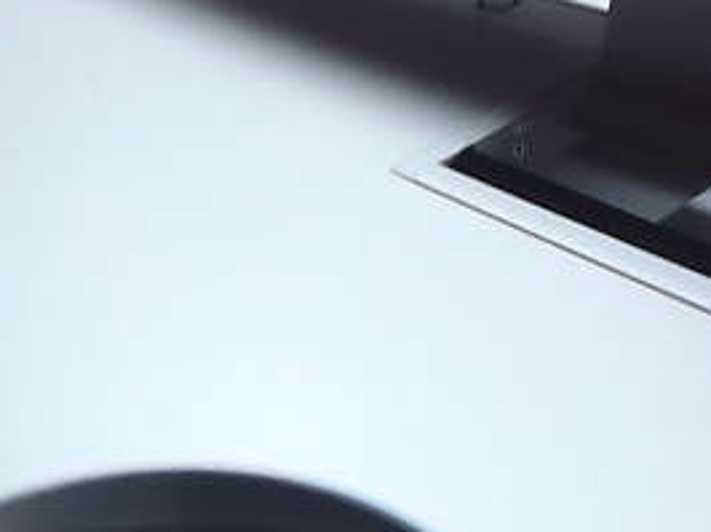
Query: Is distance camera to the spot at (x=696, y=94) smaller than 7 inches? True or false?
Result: False
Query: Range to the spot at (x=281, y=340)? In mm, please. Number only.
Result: 375
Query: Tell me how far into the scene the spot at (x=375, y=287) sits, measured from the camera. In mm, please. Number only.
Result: 394
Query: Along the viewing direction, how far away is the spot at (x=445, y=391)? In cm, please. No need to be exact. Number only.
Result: 35
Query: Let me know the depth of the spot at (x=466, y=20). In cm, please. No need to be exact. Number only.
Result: 56
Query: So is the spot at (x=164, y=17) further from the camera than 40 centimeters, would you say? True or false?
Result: True
